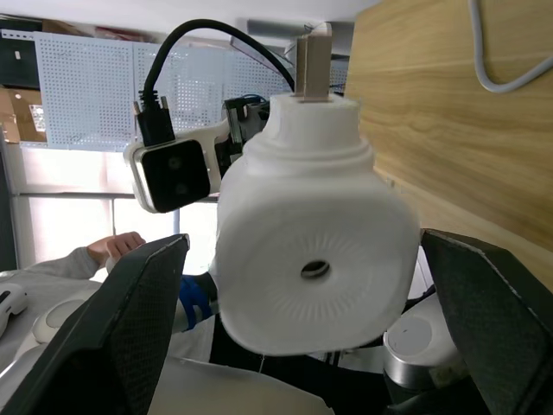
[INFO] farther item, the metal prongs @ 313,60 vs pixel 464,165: Pixel 464,165.
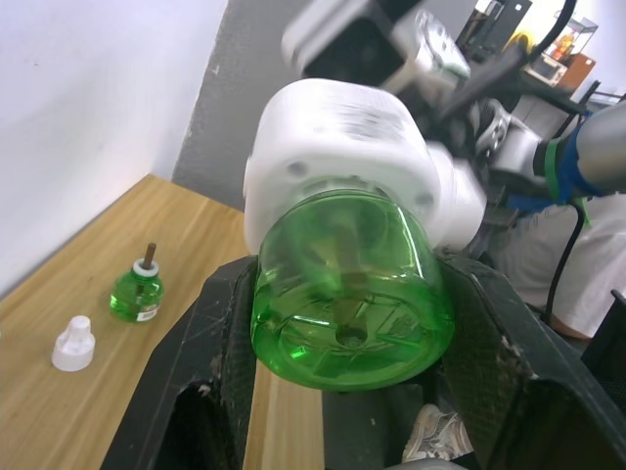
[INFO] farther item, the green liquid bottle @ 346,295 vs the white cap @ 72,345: The white cap.
